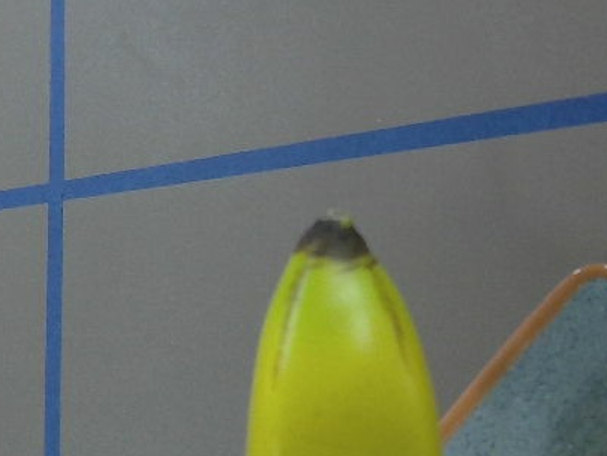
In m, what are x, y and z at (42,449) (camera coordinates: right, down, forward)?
(-0.125, 0.106, 0.340)

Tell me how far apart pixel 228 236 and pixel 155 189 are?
0.046 metres

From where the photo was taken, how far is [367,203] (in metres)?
0.274

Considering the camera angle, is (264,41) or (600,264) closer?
(600,264)

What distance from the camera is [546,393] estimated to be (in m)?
0.185

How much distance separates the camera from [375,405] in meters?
0.129

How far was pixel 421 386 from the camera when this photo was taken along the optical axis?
0.137 meters

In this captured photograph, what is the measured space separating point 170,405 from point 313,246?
0.180 m

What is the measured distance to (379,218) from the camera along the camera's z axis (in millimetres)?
271

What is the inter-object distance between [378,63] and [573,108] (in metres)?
0.076

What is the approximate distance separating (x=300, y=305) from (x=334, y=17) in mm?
178

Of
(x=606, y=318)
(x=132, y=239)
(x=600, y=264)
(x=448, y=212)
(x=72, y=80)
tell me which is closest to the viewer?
(x=606, y=318)

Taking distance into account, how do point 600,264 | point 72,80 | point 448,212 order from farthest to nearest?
1. point 72,80
2. point 448,212
3. point 600,264

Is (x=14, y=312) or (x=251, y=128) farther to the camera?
(x=14, y=312)

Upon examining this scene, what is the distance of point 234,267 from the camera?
299 mm

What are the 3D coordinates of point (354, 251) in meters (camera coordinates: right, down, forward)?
(0.011, 0.005, 0.154)

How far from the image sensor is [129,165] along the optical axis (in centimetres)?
32.8

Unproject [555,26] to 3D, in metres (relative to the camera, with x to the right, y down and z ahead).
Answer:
(0.090, -0.072, 0.246)

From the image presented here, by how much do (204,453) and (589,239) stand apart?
0.177 m

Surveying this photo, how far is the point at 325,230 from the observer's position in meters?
0.180

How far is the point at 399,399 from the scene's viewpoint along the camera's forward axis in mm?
131

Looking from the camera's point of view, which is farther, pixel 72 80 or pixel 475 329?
pixel 72 80

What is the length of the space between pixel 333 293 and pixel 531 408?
0.079 metres
